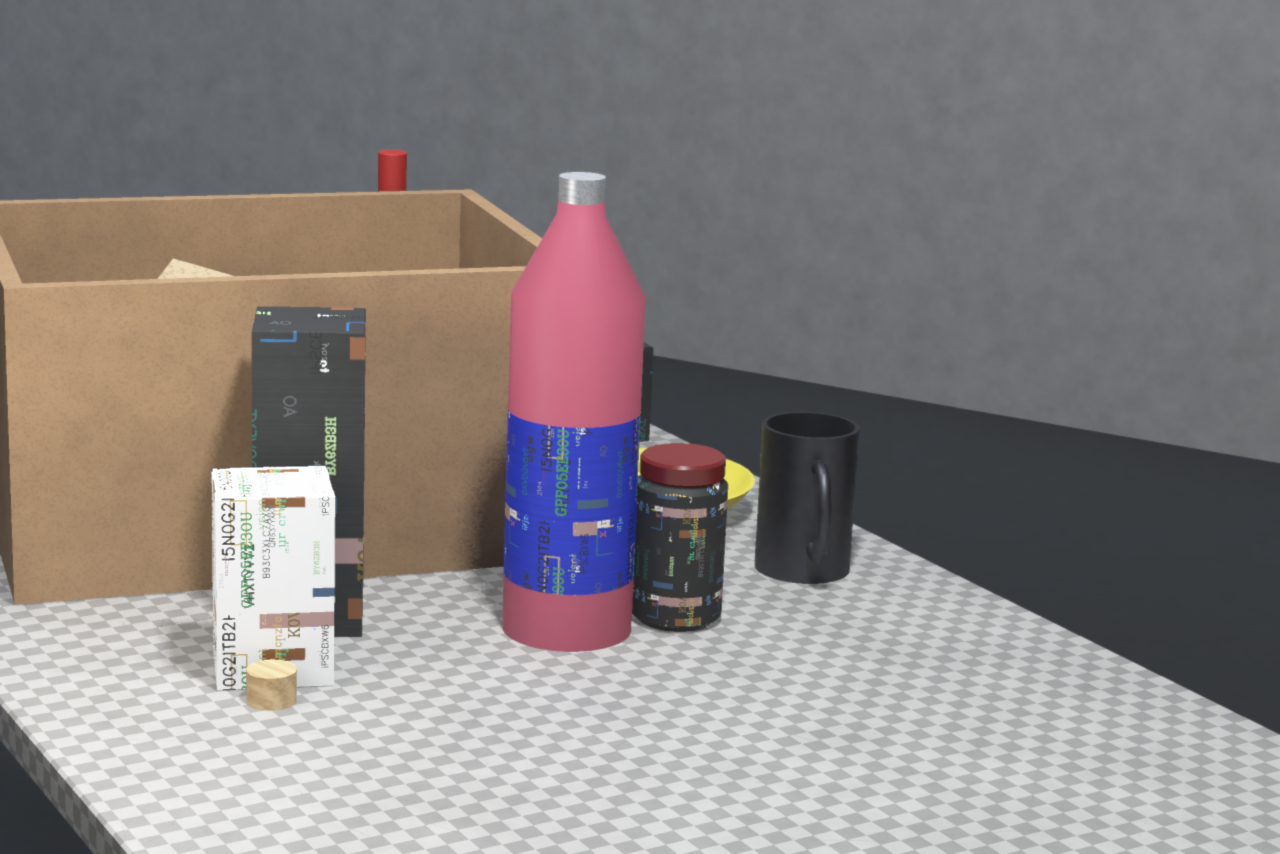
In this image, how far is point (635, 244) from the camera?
5138 millimetres

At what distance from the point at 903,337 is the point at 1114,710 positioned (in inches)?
133.34

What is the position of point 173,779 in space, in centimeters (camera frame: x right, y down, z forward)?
(-26.8, 20.2, 137.6)

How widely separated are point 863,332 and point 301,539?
3520 millimetres

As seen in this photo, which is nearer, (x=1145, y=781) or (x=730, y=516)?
(x=1145, y=781)

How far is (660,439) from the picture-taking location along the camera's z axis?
6.821 ft

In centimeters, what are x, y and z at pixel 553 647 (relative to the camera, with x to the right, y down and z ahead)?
(-5.7, 14.6, 159.1)

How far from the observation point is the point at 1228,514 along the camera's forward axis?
4.257 meters

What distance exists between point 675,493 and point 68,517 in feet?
1.352

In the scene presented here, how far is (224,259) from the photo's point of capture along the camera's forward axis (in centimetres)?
190.6

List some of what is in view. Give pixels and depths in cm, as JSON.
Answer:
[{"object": "bottle", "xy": [573, 432], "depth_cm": 154.9}, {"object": "jar", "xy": [680, 537], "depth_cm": 161.0}]

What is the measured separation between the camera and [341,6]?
5.353m

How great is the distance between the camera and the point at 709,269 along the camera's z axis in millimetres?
5067

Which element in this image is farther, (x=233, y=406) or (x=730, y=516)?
(x=730, y=516)

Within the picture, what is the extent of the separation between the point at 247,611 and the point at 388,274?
28.3 cm

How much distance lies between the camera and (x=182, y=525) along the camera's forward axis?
165.5 centimetres

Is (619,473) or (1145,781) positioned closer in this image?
(1145,781)

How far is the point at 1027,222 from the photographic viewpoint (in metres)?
4.710
